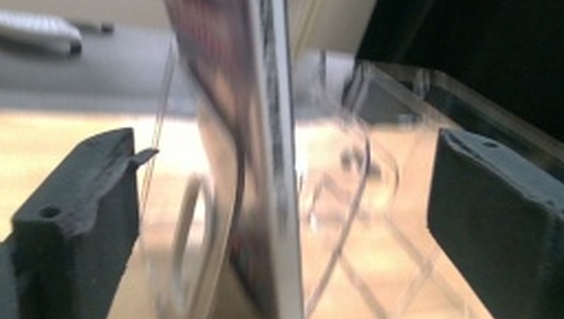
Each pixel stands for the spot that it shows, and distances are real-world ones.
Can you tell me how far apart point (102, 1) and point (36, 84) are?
1.437 feet

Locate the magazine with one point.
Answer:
[250,122]

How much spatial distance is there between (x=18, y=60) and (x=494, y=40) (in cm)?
164.3

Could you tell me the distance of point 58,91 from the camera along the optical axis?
5.225 ft

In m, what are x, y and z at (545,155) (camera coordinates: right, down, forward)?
(0.176, -0.003, 0.341)

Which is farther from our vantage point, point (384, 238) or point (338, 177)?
point (338, 177)

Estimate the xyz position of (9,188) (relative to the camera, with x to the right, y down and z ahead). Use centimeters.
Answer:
(-20.3, 2.2, 33.9)

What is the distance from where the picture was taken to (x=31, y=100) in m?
1.490

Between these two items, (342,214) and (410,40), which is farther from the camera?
(410,40)

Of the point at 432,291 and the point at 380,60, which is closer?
the point at 432,291

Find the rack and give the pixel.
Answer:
(362, 194)

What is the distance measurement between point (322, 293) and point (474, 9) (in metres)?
1.457

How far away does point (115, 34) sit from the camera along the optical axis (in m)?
2.149

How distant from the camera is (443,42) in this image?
1634mm

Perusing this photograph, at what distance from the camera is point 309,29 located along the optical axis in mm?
1738

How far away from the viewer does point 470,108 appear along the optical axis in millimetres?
392

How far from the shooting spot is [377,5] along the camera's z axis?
5.415 ft

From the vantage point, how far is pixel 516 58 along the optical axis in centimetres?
149.1

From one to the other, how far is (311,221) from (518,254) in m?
0.350
